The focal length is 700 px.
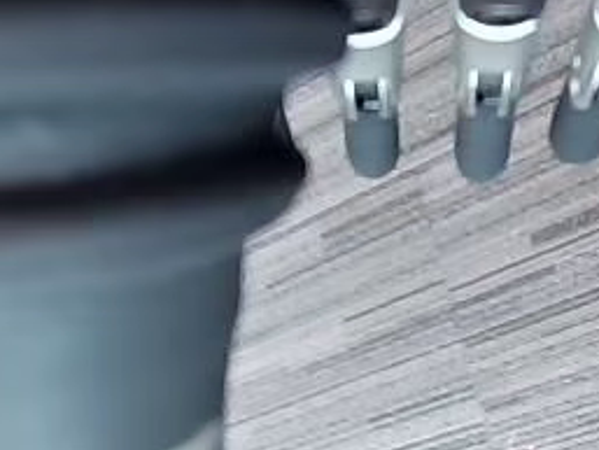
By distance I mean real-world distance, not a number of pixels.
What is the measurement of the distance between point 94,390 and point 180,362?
0.01m

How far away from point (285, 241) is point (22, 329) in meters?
0.68

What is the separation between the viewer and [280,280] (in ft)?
2.56

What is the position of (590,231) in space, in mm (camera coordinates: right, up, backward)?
(255, -5, -599)

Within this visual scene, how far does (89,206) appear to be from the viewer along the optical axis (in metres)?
0.09

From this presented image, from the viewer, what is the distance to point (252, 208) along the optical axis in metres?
0.07

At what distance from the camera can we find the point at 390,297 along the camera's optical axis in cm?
69.8

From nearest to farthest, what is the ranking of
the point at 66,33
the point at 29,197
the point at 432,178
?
1. the point at 66,33
2. the point at 29,197
3. the point at 432,178

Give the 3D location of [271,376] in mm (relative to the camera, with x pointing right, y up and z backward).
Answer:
(-31, -166, -757)

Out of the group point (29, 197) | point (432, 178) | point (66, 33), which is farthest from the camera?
point (432, 178)

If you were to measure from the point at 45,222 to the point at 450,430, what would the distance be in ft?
1.94

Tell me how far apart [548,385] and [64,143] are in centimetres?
58.8

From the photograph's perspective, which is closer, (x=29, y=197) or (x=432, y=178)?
(x=29, y=197)

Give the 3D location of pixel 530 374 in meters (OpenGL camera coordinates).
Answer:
(0.206, -0.132, -0.598)

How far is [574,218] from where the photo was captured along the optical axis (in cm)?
61.0

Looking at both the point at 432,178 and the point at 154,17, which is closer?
the point at 154,17

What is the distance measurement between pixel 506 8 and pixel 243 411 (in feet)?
2.32

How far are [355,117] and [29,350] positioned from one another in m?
0.08

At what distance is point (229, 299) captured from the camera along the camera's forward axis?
12.6 centimetres

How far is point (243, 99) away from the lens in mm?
69

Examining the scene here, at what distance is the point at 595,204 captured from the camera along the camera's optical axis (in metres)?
0.60

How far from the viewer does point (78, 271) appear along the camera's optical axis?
0.10 meters
